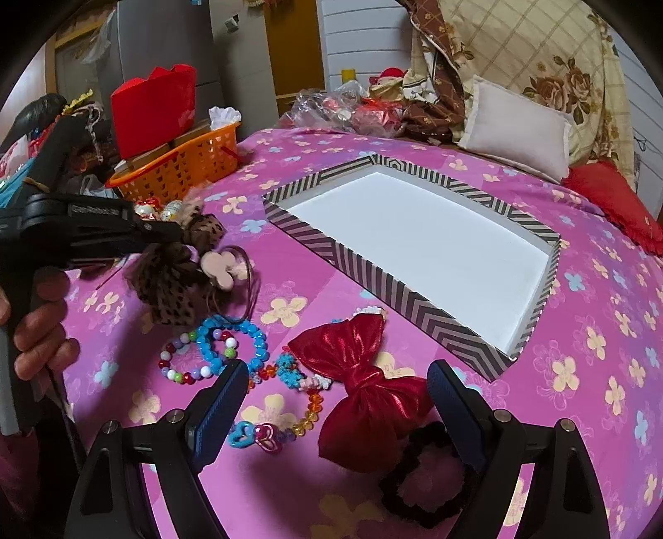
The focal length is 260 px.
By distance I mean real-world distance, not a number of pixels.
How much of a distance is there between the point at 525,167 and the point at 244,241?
32.98 inches

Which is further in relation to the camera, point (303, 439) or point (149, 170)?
point (149, 170)

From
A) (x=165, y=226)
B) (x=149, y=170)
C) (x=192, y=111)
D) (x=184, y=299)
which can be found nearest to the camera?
(x=165, y=226)

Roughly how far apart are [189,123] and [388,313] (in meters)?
0.58

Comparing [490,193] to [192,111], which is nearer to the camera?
[490,193]

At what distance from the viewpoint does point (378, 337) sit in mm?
167

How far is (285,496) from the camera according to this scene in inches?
4.81

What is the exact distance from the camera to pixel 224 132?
42.8cm

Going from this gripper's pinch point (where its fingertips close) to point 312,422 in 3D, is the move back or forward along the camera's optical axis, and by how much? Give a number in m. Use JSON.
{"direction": "forward", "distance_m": 0.028}

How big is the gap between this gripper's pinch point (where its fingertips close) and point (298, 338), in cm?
5.9

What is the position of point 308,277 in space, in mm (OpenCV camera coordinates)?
(-25, -17, 252)

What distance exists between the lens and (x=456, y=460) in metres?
0.13

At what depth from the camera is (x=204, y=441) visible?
0.211 ft

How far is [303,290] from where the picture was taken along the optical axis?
242mm

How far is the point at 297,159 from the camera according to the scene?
50.2 cm

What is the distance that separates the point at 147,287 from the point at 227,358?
0.295ft

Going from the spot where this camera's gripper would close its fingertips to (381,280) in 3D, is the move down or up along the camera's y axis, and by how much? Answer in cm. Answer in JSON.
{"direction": "up", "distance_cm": 4.8}

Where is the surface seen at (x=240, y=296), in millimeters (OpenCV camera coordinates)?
(-93, 1, 243)

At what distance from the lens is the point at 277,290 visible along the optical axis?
0.803 feet

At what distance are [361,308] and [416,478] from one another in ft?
0.47

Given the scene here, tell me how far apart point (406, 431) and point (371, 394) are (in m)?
0.03

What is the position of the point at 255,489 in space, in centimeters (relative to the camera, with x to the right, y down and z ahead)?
(-5.1, 12.6, 12.5)

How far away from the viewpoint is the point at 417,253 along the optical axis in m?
0.26

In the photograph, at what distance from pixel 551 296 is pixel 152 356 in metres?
0.42

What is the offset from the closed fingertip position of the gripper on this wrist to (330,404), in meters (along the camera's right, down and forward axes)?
(-0.003, 0.039, 0.036)

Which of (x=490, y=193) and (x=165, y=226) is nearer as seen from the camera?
(x=165, y=226)

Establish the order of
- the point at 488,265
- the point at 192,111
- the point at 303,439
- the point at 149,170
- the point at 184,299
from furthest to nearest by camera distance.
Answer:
1. the point at 192,111
2. the point at 149,170
3. the point at 488,265
4. the point at 184,299
5. the point at 303,439
